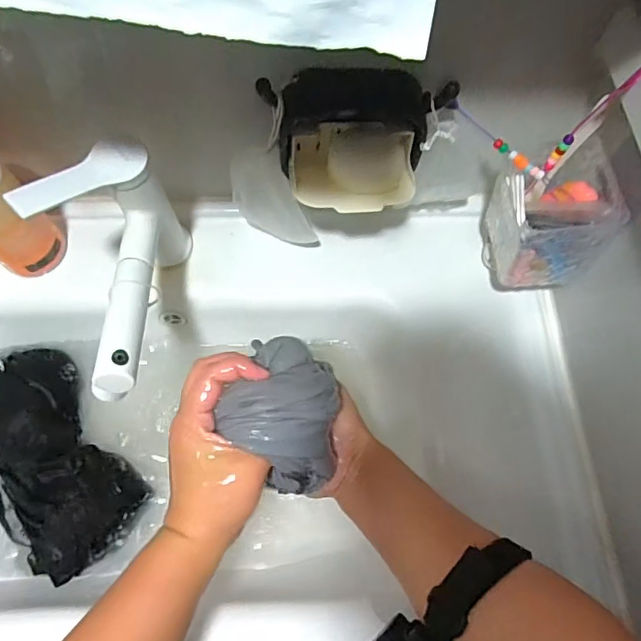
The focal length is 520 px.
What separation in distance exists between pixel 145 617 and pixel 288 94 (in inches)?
15.64

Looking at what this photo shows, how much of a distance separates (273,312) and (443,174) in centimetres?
23.5

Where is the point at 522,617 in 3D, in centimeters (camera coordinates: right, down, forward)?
(11.3, 16.6, 28.8)

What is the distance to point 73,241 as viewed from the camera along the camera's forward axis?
1.941 feet

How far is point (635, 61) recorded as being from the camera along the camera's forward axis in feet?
1.262

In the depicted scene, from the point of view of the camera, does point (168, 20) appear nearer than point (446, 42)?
Yes

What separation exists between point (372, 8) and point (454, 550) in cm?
30.2

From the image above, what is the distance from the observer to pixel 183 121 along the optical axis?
1.790ft

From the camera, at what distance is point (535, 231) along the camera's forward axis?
43.0 centimetres

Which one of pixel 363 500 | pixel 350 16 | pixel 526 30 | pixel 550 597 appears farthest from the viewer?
pixel 526 30

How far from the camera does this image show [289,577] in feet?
1.680

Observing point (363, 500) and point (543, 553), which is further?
point (543, 553)

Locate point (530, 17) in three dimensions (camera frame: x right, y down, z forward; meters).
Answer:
(0.181, -0.262, 0.446)

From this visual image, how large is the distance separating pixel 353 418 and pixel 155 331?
275mm

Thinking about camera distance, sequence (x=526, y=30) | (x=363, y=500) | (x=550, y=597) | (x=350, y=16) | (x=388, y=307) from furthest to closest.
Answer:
(x=388, y=307)
(x=526, y=30)
(x=363, y=500)
(x=550, y=597)
(x=350, y=16)

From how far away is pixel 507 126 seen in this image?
19.76 inches

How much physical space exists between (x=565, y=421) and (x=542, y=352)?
7.3cm

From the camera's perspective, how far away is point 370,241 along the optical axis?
23.04 inches

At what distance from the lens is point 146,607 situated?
29.0cm

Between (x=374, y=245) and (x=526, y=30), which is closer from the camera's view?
(x=526, y=30)

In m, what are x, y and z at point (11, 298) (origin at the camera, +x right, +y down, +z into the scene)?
(-0.350, -0.025, 0.584)

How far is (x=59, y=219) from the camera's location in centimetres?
57.0

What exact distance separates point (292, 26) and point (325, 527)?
46.8cm
